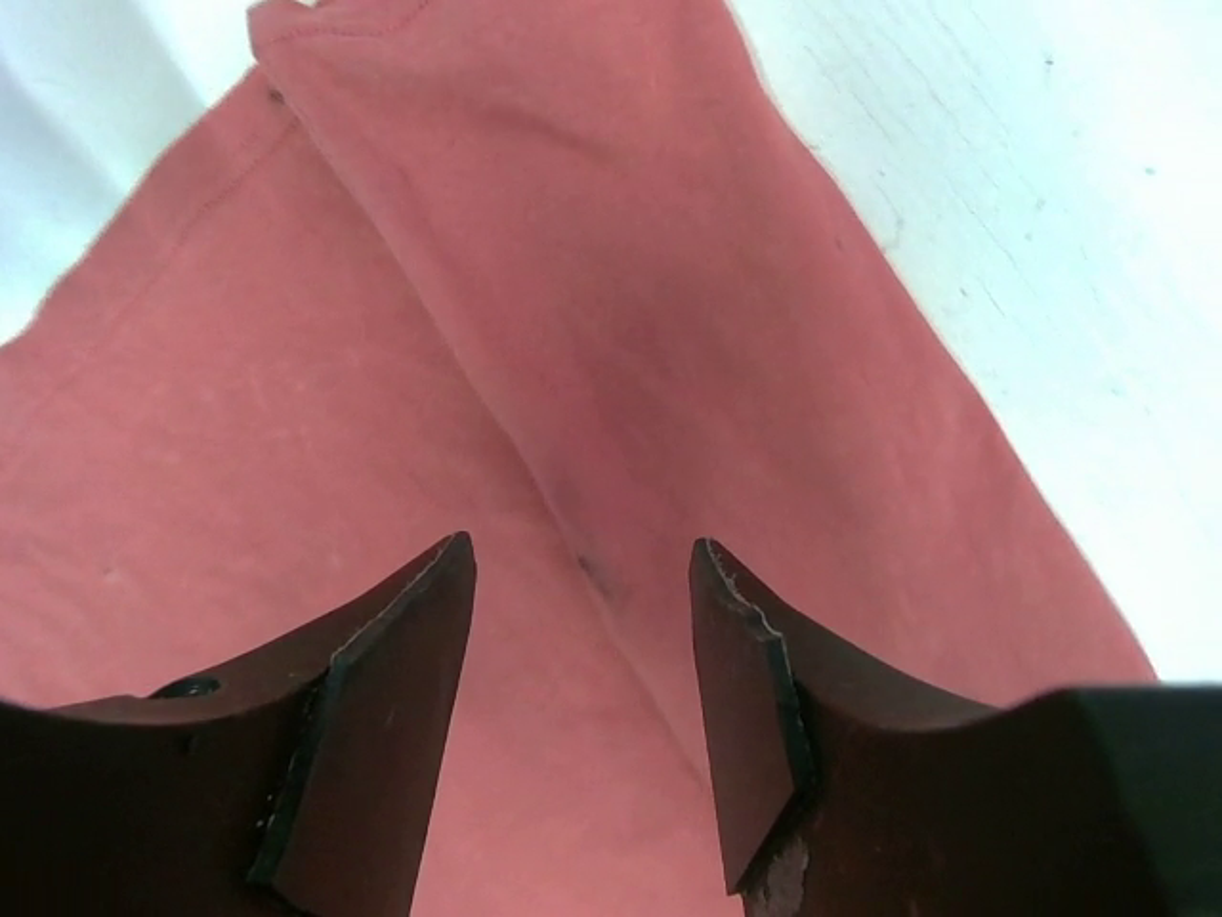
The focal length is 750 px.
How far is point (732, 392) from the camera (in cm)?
20.2
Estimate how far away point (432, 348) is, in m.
0.21
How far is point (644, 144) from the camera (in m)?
0.20
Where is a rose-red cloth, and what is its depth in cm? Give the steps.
Location: (506, 272)
Edges: (198, 667), (868, 236)
Size in pixels = sqrt((868 - 198)^2 + (667 - 236)^2) = 797 px
True size: about 23.6 cm
Distance from the camera = focal length * true size / size in pixels = 750 * 23.6 / 797 = 22.2 cm
